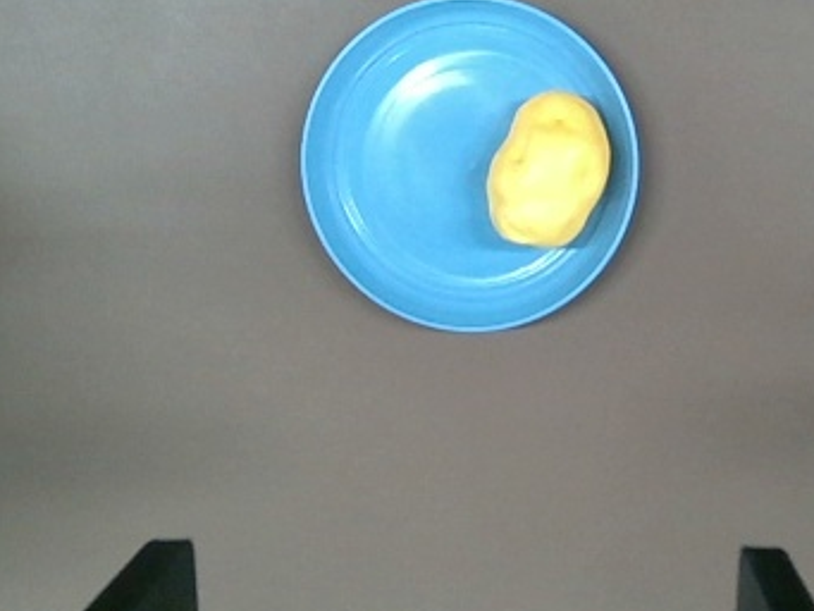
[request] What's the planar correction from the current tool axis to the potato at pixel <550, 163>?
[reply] right 2.2 centimetres, up 5.6 centimetres
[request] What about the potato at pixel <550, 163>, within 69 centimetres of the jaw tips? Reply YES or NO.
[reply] YES
